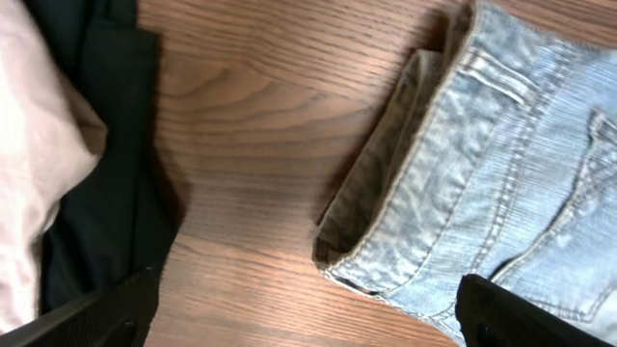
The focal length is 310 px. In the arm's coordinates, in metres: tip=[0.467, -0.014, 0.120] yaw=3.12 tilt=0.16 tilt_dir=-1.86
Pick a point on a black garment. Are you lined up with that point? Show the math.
Black garment: at (110, 236)
Going straight down, the gripper lands at: (300, 168)
Gap right in the picture ≈ -0.121 m
Gap up in the picture ≈ -0.038 m
Picture right, in the arm's axes = (cos(yaw), sin(yaw)) = (cos(3.12), sin(3.12)) = (-1.000, 0.022)
Picture up, in the arm's axes = (-sin(yaw), cos(yaw)) = (-0.022, -1.000)
Move = gap right × picture right + gap up × picture up = -0.121 × (-1.000, 0.022) + (-0.038) × (-0.022, -1.000) = (0.122, 0.035) m
Target = tip + move = (0.467, -0.014) + (0.122, 0.035) = (0.589, 0.021) m
Length of the move = √(0.122² + 0.035²) = 0.127 m
Lined up (within 0.02 m)? 0.127 ≥ 0.02, so no
